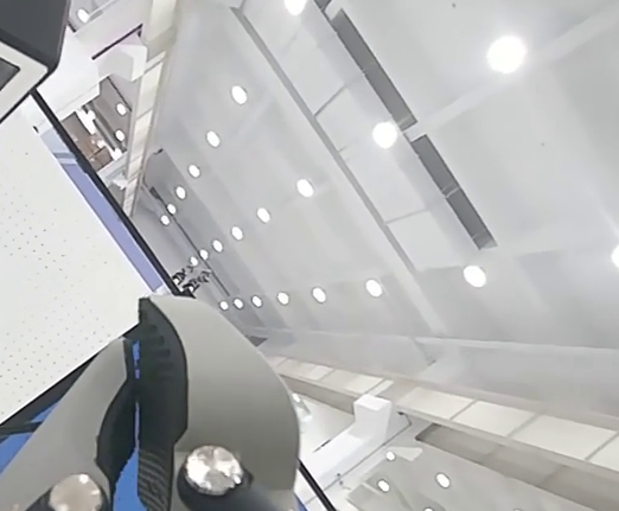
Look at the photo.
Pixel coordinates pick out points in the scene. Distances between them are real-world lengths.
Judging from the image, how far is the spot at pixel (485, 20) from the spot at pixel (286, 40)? 188.1 centimetres
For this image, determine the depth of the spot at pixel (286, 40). 554.6 centimetres
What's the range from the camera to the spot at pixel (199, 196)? 787.3 centimetres
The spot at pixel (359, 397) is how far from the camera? 679.1 centimetres
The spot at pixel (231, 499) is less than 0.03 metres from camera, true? no
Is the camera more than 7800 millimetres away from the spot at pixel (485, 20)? no
